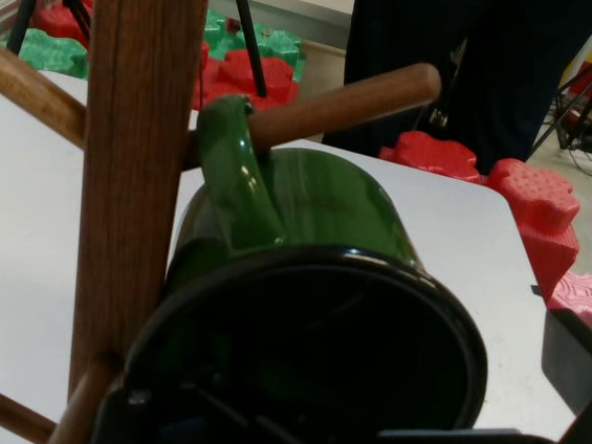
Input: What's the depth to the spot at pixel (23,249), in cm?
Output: That's 52.2 cm.
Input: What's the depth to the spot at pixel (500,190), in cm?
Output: That's 92.9 cm.
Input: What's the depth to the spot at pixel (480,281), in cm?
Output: That's 63.8 cm.
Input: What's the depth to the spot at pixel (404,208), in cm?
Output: That's 71.8 cm.
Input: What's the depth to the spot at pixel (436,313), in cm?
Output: That's 15.6 cm.
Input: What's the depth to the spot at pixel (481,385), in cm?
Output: That's 16.5 cm.
